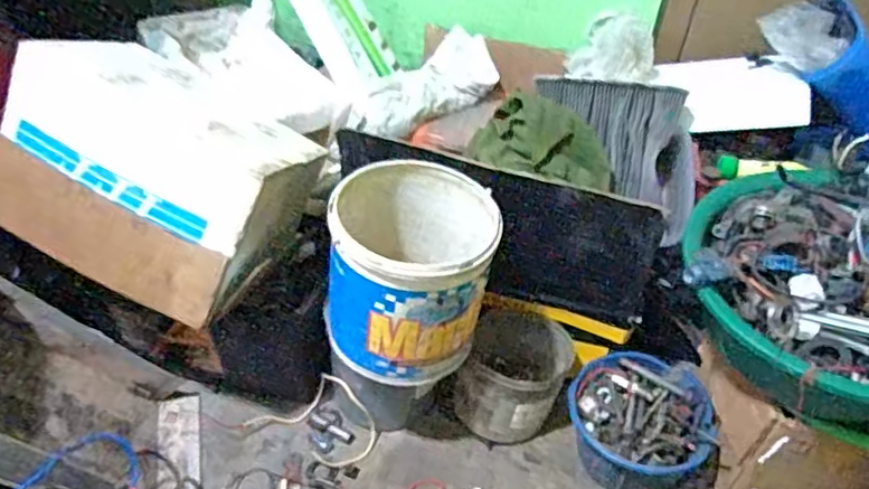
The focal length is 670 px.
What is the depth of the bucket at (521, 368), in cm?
93.3
